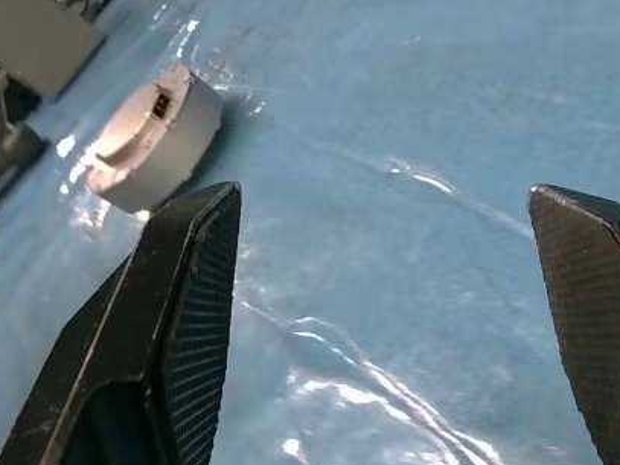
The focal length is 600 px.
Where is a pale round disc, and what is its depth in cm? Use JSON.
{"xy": [156, 137], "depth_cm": 32.7}
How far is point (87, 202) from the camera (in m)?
0.464
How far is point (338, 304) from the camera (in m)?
0.202
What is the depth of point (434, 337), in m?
0.167
